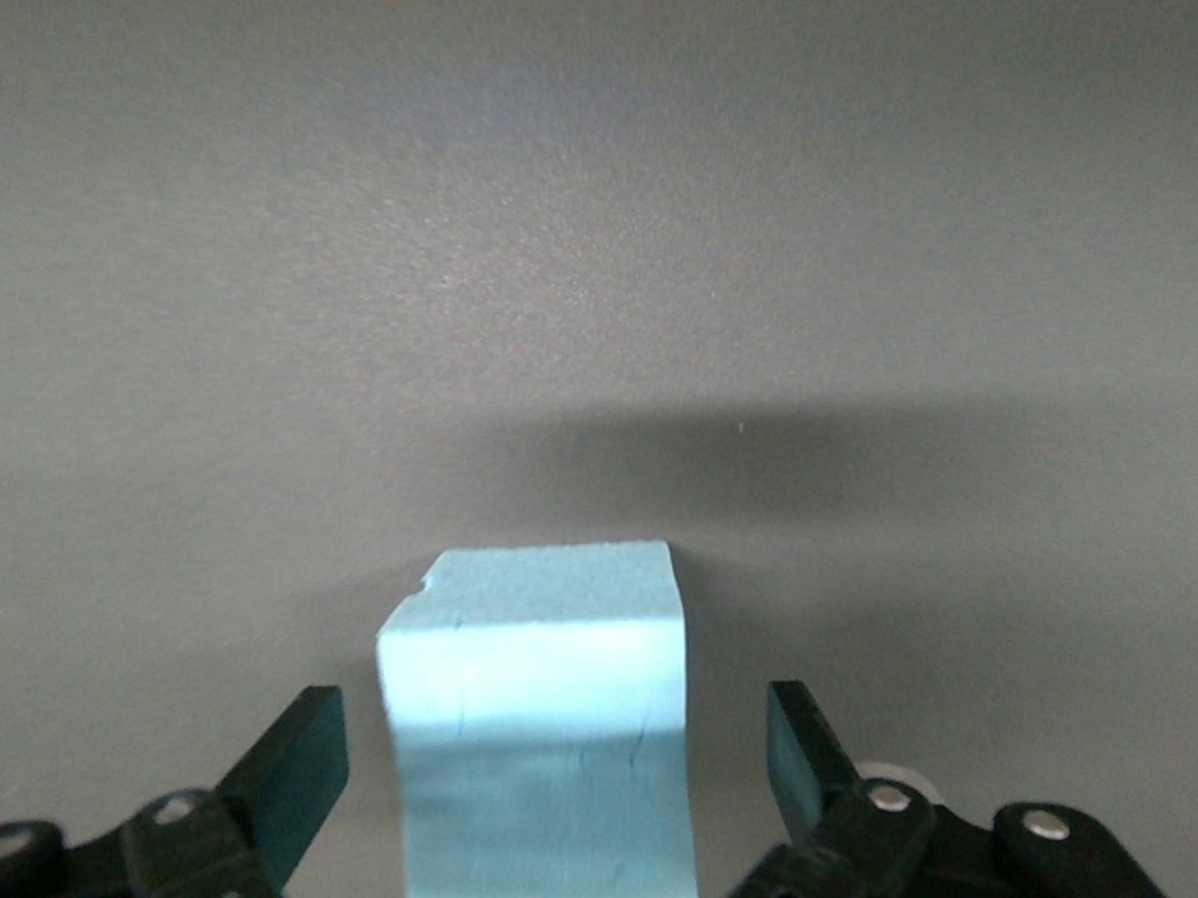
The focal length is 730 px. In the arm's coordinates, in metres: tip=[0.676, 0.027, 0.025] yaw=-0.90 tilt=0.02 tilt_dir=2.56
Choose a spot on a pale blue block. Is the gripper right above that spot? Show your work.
Pale blue block: pixel (534, 665)
Spot straight below the gripper: (559, 731)
Gap right in the image ≈ -0.002 m
Gap up in the image ≈ 0.028 m
Image right, in the arm's axes = (cos(yaw), sin(yaw)) = (cos(-0.90), sin(-0.90)) = (0.622, -0.783)
Image up, in the arm's axes = (-sin(yaw), cos(yaw)) = (0.783, 0.622)
Move = gap right × image right + gap up × image up = -0.002 × (0.622, -0.783) + 0.028 × (0.783, 0.622) = (0.021, 0.019) m
Goal = tip + move = (0.676, 0.027) + (0.021, 0.019) = (0.697, 0.046) m
Distance to move = √(0.021² + 0.019²) = 0.028 m
Lined up (within 0.02 m)? 0.028 ≥ 0.02, so no
